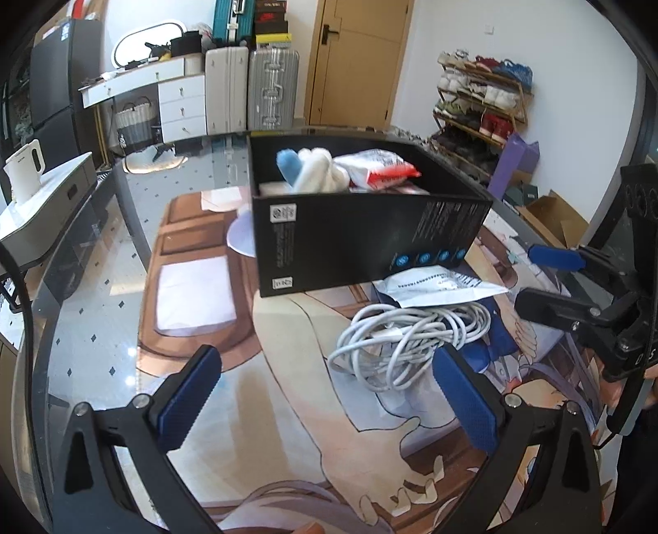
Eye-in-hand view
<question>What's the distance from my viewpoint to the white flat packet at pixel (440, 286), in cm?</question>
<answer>15.4</answer>
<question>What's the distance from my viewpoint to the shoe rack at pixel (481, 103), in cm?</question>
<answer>106.2</answer>
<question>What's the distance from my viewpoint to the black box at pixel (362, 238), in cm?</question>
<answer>15.1</answer>
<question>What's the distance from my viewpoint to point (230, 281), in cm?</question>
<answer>17.1</answer>
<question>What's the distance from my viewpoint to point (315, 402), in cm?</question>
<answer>12.0</answer>
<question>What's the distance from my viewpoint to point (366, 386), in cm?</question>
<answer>12.4</answer>
